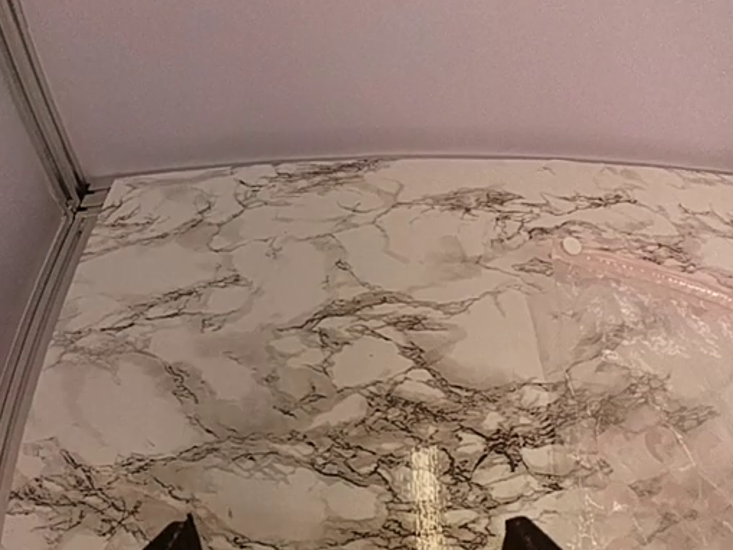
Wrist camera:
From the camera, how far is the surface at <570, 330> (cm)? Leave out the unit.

36.7

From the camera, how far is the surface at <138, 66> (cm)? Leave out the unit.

43.0

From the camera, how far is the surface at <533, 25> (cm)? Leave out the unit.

42.8

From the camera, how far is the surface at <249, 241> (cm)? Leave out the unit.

42.5

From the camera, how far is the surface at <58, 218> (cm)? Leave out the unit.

48.6

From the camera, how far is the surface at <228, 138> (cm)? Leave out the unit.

50.3

